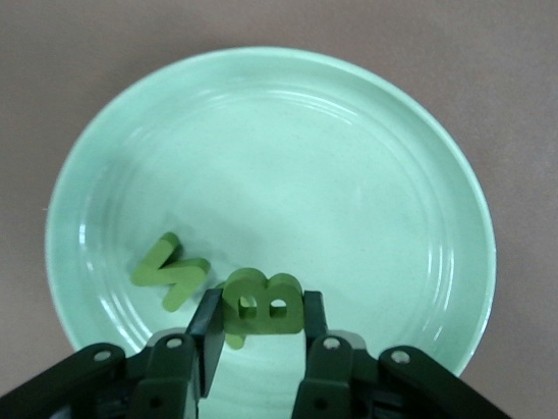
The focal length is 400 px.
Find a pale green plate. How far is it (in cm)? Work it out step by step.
Position in the image: (287, 161)
Edges: (54, 191), (490, 218)
Span in the image = √((490 - 54)² + (218 - 191)²) = 437 px
Actual span ≈ 18.3 cm
Distance from the camera = focal length × actual span / span in the image = 400 × 18.3 / 437 = 16.8 cm
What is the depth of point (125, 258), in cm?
19.9
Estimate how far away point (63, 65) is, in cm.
18.4
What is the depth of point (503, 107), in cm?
17.6
